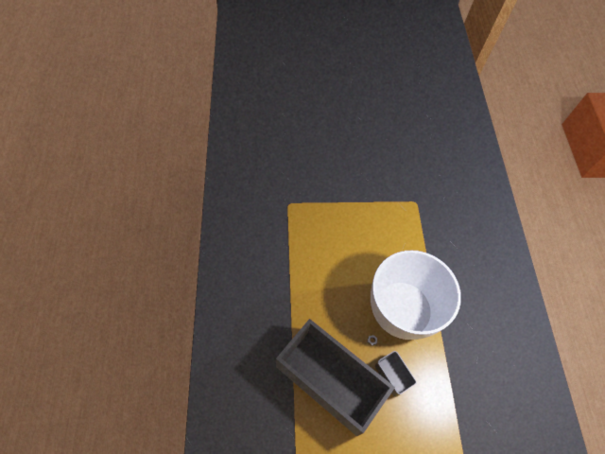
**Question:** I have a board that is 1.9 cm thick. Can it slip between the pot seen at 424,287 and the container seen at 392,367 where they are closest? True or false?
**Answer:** True

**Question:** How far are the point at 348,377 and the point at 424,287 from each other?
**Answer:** 27.3 cm

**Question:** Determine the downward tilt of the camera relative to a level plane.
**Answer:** 62°

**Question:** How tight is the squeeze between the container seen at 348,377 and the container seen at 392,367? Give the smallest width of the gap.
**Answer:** 1.0 cm

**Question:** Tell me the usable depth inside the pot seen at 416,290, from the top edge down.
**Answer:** 12.0 cm

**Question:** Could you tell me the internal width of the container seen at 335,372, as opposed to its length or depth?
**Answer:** 9.2 cm

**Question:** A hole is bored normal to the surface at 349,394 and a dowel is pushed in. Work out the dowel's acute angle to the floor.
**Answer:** 90°

